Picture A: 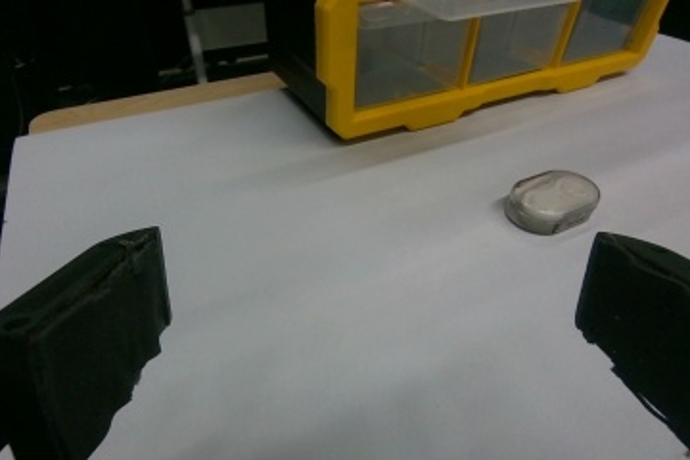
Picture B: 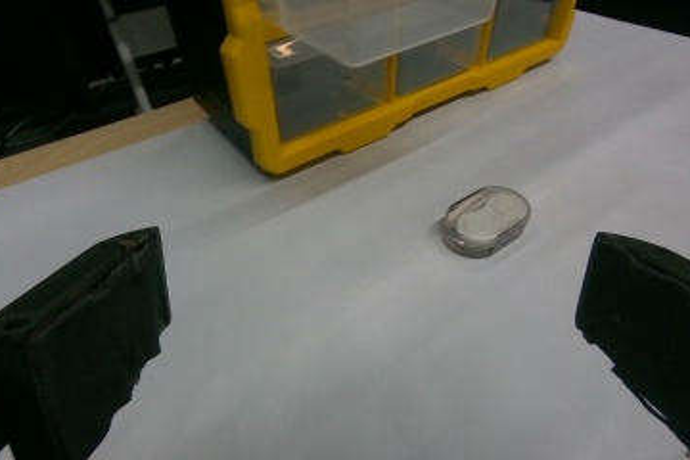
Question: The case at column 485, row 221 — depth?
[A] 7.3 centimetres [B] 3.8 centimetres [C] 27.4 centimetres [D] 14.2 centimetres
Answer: [C] 27.4 centimetres

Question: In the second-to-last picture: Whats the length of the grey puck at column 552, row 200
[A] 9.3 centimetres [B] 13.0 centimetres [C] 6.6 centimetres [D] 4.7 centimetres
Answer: [C] 6.6 centimetres

